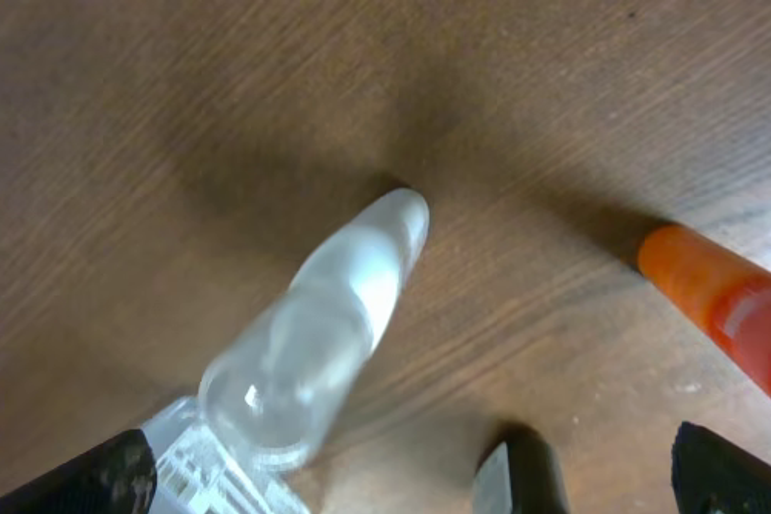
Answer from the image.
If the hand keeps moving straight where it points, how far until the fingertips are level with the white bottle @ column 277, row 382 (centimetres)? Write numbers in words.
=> Two centimetres.
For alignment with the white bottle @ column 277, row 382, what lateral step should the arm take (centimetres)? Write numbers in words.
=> Three centimetres left.
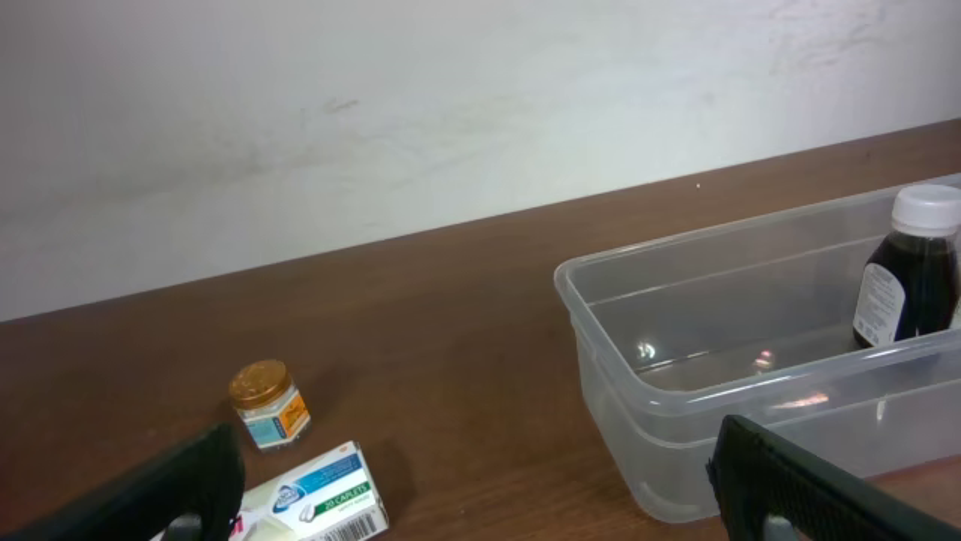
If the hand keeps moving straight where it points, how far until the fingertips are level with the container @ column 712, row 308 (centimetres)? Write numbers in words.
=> Twenty-two centimetres.
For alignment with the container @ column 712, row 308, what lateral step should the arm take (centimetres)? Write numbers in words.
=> Sixteen centimetres right.
